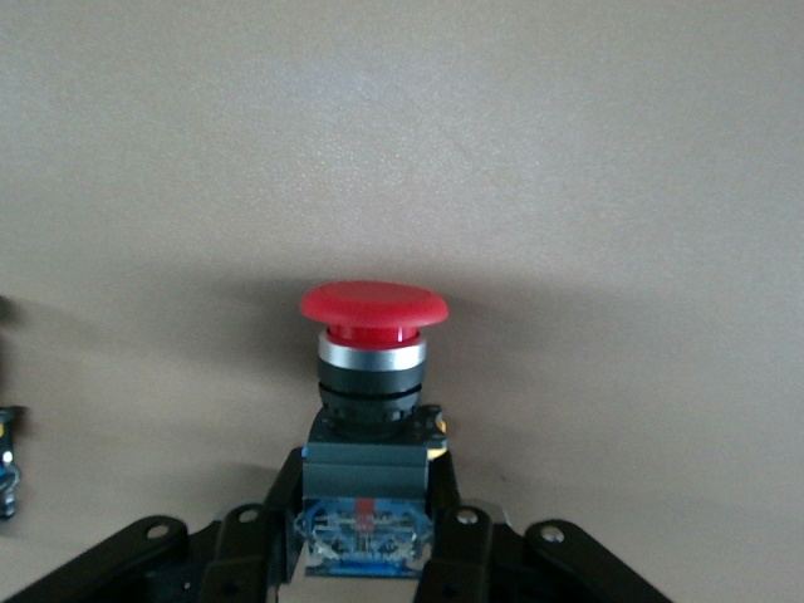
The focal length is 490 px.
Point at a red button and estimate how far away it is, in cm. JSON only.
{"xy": [372, 314], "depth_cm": 11.6}
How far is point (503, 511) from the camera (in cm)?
14.9
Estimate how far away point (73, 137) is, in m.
0.144
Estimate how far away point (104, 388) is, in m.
0.154
